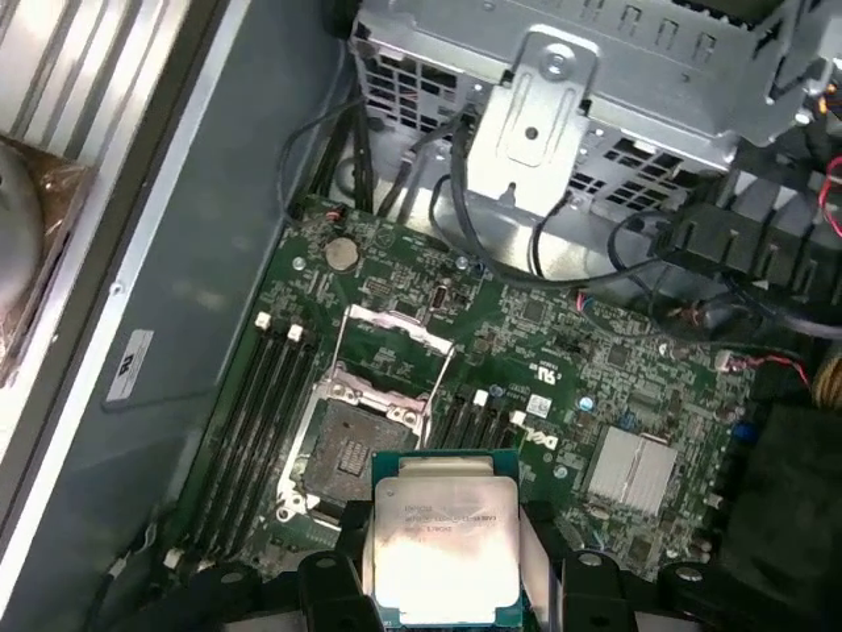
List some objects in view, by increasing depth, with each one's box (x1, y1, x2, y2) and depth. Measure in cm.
- metal cpu socket: [374, 475, 521, 625]; 15.2 cm
- black cable: [724, 275, 842, 341]; 23.7 cm
- black cable: [451, 122, 660, 290]; 26.3 cm
- black cable: [276, 97, 362, 226]; 29.1 cm
- black cable: [607, 211, 668, 295]; 31.0 cm
- black ram slot: [205, 338, 299, 553]; 31.4 cm
- black ram slot: [218, 342, 316, 557]; 31.7 cm
- black cable: [647, 266, 806, 365]; 31.7 cm
- black ram slot: [187, 333, 279, 542]; 31.8 cm
- green motherboard: [171, 199, 753, 578]; 32.0 cm
- black cable: [354, 101, 374, 213]; 33.6 cm
- black cable: [376, 113, 462, 217]; 33.8 cm

